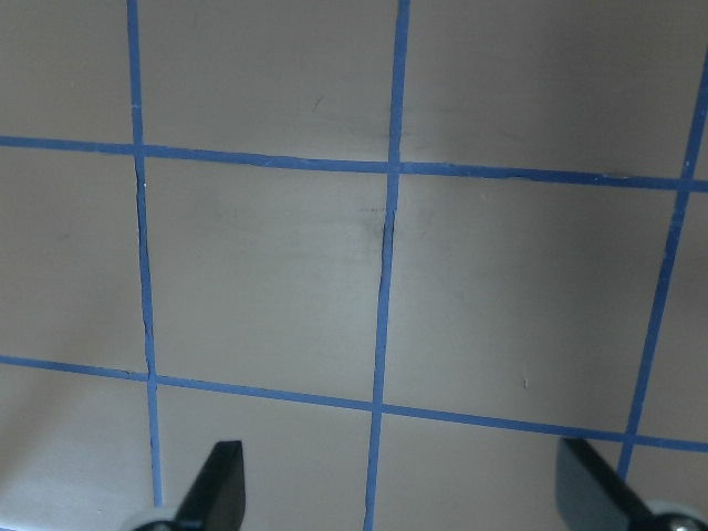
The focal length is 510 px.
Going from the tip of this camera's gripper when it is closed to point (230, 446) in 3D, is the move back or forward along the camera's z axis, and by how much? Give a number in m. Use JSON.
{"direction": "back", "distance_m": 0.018}

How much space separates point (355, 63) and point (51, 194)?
1.067ft

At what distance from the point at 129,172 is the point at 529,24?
0.376 meters

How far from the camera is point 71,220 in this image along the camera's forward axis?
0.508 metres

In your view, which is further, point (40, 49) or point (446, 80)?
point (40, 49)

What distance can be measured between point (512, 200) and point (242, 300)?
270 mm

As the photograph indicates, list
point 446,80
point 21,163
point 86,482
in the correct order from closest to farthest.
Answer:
point 446,80
point 21,163
point 86,482

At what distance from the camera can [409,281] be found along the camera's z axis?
1.552ft

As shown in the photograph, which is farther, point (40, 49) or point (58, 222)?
point (58, 222)

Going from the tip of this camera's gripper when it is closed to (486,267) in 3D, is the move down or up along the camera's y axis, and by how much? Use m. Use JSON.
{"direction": "up", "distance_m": 0.056}

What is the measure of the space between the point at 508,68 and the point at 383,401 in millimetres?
324

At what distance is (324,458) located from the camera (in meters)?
0.534

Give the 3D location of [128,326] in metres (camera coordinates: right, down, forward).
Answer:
(-0.238, 0.064, 0.528)

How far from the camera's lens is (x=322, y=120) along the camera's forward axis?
448mm

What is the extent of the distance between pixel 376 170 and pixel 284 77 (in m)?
0.113

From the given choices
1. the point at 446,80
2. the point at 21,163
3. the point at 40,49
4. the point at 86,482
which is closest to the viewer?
the point at 446,80

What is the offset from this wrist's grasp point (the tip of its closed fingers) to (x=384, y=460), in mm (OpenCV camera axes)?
(14, 143, 364)

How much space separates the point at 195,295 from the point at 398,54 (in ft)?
0.971

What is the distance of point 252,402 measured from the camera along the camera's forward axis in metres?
0.530

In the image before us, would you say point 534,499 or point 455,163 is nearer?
point 455,163

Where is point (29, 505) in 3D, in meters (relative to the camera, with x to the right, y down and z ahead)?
(-0.396, 0.289, 0.610)

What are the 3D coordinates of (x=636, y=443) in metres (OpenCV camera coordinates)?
(0.261, 0.168, 0.480)

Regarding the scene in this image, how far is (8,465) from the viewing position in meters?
0.599

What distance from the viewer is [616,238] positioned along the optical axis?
1.433 feet

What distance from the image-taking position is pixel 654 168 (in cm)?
41.9

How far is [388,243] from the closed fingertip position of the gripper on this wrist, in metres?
0.316

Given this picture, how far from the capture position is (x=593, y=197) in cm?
43.1
